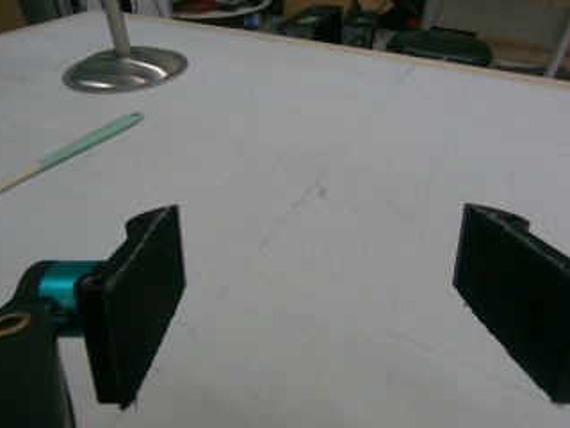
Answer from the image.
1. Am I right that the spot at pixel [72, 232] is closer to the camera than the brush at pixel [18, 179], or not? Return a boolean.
true
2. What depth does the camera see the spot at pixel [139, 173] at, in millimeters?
I'd say 299mm.
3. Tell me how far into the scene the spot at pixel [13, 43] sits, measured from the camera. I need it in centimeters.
The depth is 57.1cm.
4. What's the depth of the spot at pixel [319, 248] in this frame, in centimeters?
The camera is 23.6cm from the spot at pixel [319, 248].
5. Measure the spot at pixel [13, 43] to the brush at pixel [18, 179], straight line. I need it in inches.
It's about 16.3in.
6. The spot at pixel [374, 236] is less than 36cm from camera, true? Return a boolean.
true
